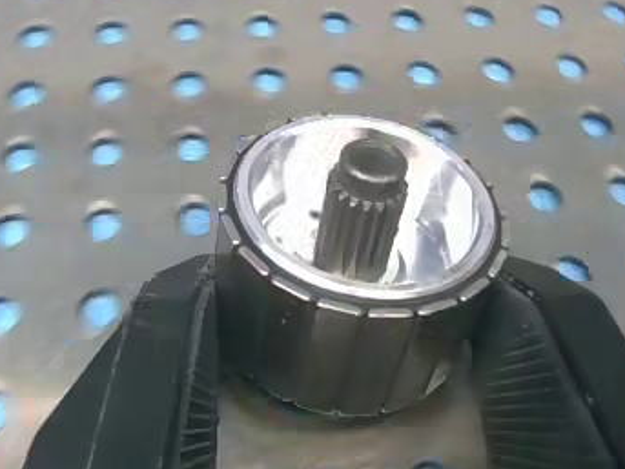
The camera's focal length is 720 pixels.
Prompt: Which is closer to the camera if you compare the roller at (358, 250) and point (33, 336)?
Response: Going with the roller at (358, 250).

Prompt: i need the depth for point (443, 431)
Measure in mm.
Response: The camera is 105 mm from point (443, 431).

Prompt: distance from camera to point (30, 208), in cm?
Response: Around 12.0 cm.

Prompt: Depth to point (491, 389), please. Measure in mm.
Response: The depth is 89 mm.

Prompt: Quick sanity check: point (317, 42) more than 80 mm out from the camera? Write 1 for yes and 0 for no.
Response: 1

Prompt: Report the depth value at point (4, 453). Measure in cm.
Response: The depth is 9.8 cm.

